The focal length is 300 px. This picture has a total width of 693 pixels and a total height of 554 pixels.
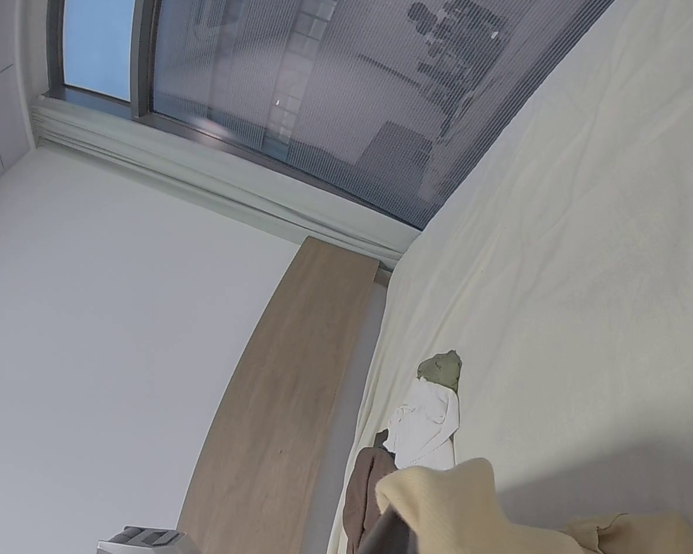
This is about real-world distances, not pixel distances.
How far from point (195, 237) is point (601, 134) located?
1571 millimetres

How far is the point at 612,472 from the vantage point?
160 millimetres

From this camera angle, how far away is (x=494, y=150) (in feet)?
2.78

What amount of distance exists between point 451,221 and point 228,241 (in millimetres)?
1058

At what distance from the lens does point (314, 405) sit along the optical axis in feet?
3.45

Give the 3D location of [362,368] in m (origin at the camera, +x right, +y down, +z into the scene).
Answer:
(0.057, 0.370, 1.206)

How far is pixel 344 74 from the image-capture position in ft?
3.67

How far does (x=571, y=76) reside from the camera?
53.4 cm

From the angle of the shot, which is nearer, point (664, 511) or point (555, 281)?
point (664, 511)

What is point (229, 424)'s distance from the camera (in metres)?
0.96

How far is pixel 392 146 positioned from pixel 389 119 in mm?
121

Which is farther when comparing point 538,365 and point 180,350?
point 180,350

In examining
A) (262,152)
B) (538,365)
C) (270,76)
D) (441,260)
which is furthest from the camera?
(262,152)

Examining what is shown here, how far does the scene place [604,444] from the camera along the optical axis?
18.1 cm

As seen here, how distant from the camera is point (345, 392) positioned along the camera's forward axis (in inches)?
44.18

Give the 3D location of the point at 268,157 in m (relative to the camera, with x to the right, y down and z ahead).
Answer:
(-0.388, -0.569, 1.467)

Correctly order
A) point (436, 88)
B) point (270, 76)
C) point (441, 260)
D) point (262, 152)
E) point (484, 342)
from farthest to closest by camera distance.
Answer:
point (262, 152)
point (270, 76)
point (436, 88)
point (441, 260)
point (484, 342)

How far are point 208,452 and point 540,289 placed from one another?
3.486 feet

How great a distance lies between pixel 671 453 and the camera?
116 millimetres

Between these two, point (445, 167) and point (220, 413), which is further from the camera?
point (445, 167)

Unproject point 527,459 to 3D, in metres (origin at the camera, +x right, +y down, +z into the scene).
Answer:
(0.201, 0.211, 0.266)

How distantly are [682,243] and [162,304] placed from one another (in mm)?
1519

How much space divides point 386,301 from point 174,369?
35.81 inches
